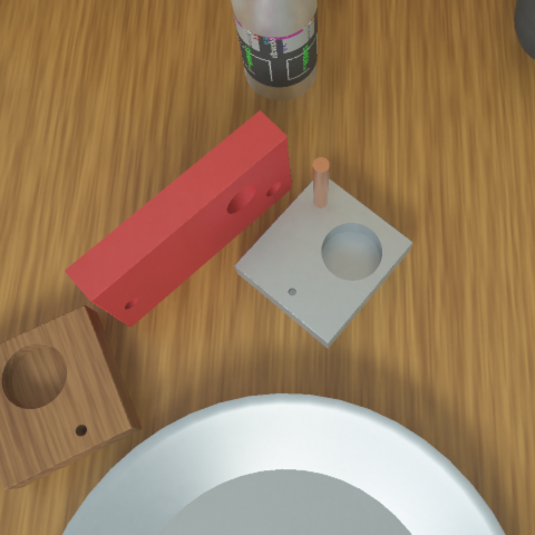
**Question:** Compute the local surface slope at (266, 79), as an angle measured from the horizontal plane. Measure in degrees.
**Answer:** around 90°

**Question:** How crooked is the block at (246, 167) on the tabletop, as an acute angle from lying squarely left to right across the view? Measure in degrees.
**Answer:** around 42°

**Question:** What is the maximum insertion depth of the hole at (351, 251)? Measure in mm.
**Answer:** around 14 mm

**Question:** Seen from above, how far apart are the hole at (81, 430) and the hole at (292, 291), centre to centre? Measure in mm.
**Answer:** around 133 mm

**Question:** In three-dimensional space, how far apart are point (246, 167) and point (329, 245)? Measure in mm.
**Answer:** around 79 mm

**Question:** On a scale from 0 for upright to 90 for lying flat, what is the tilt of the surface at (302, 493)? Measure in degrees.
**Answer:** around 90°

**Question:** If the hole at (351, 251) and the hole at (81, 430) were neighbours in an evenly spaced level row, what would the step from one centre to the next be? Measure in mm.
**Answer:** around 175 mm

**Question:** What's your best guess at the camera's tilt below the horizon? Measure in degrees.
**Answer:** around 72°

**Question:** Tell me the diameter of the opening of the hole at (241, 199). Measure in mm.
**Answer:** around 21 mm

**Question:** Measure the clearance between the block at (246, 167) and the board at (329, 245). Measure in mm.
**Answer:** around 11 mm

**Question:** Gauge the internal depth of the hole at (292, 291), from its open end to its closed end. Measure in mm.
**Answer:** around 4 mm

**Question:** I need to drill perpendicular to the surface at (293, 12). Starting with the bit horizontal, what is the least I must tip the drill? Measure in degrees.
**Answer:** around 27°

